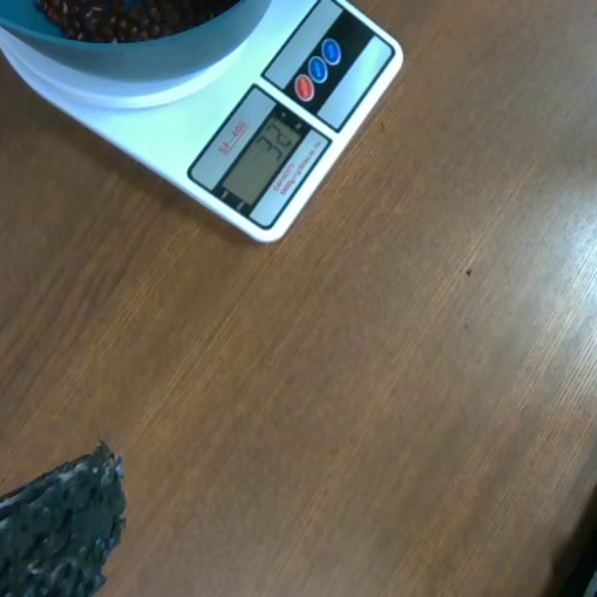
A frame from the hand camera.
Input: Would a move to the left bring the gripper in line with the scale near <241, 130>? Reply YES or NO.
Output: YES.
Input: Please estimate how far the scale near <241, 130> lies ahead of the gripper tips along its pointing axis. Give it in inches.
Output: Estimated 9.8 inches.
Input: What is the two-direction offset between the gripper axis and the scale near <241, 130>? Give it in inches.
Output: You'd move 3.2 inches left and 0.9 inches up.
